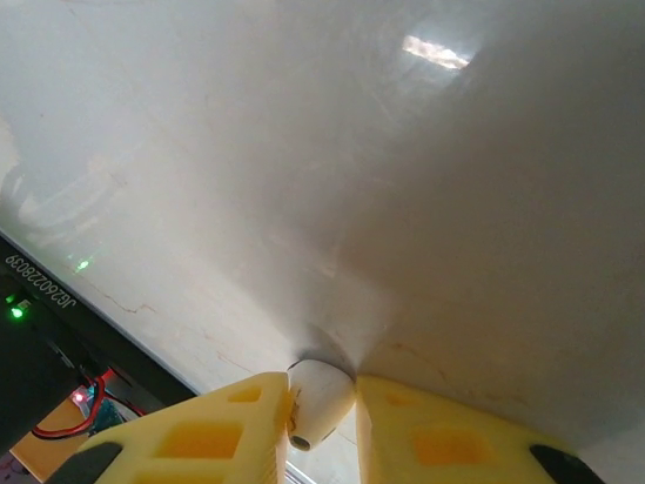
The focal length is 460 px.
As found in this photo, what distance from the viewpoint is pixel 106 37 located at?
69 mm

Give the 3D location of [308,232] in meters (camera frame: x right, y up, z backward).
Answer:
(-0.002, 0.002, -0.071)

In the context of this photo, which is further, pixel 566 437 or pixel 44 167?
pixel 44 167

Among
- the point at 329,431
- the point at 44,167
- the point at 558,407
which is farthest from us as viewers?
the point at 44,167

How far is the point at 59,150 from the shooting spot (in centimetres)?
10.8

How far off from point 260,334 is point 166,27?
0.068 meters

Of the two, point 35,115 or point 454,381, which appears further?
point 35,115

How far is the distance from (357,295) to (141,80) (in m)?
0.048

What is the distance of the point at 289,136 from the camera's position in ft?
0.197

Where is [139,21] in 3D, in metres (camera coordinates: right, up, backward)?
(-0.026, 0.031, -0.063)

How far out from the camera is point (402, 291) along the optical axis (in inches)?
2.63

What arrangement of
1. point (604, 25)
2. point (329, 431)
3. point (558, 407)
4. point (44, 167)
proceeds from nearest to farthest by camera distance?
point (604, 25) < point (558, 407) < point (329, 431) < point (44, 167)

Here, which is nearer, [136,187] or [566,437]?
[566,437]

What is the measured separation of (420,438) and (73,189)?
10.4 centimetres

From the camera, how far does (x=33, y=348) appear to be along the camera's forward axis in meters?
0.202

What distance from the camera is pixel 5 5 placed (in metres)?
0.081

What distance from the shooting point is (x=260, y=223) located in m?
0.077

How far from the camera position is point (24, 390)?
0.652ft

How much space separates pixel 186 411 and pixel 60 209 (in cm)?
9.2

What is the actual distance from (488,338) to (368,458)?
0.105 feet

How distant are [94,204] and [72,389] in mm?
144

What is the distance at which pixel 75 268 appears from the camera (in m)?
0.170

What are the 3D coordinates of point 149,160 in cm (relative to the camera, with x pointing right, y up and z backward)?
(-3.2, 1.5, -8.5)
